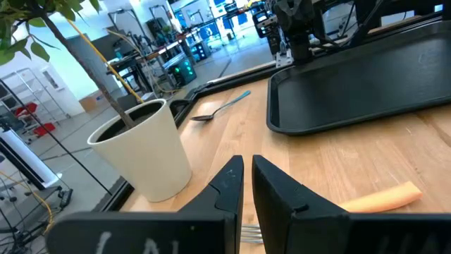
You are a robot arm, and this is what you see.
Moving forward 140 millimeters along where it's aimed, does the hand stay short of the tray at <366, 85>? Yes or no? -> yes
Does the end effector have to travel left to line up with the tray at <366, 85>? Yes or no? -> no
